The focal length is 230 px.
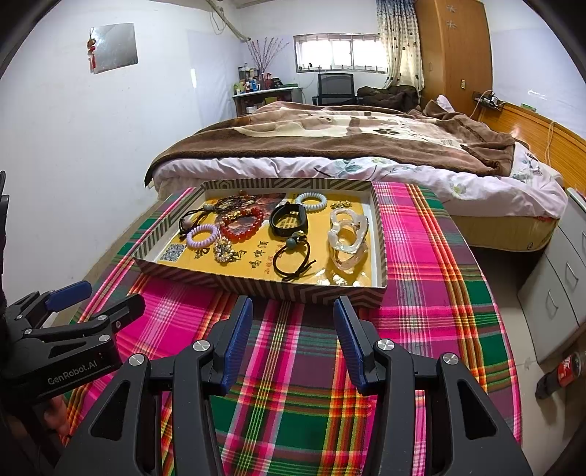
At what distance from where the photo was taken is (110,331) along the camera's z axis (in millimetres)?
91

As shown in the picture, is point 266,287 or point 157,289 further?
point 157,289

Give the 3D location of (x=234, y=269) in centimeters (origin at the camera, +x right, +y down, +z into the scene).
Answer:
(-7.0, 2.9, 27.2)

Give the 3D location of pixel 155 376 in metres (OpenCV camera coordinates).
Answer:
(-0.050, 0.048, 0.061)

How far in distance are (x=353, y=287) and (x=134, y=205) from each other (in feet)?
5.261

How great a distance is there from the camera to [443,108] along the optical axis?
132.6 centimetres

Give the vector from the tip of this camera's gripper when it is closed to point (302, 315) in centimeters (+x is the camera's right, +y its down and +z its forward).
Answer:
(1.0, 3.4, 9.0)

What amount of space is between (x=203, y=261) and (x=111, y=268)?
0.198 meters

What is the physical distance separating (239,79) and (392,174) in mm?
2660

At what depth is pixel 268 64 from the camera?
7.129 feet

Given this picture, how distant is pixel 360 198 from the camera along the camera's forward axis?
372mm

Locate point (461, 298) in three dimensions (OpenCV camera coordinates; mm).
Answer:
(197, 61, 202)

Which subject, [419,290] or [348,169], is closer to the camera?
[419,290]

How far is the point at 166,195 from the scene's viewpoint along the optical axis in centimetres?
81.6

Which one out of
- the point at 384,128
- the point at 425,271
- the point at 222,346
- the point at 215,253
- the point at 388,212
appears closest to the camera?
the point at 222,346

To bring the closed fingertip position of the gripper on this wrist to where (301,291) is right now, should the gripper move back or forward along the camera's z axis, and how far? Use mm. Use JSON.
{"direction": "forward", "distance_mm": 85}

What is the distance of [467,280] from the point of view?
21.8 cm

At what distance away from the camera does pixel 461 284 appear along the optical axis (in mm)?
216

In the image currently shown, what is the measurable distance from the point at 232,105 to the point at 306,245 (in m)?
2.633

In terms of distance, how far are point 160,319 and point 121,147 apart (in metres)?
1.463

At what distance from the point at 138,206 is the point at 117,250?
1.142 ft

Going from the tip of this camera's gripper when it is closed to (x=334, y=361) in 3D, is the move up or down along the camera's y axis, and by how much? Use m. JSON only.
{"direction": "down", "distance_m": 0.065}

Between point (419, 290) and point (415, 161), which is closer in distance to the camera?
point (419, 290)

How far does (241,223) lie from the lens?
1.142ft

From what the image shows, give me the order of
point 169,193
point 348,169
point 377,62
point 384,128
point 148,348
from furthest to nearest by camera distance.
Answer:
point 377,62 → point 384,128 → point 169,193 → point 348,169 → point 148,348

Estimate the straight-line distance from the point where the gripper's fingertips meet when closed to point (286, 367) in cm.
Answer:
8.6

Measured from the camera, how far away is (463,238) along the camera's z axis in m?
0.276
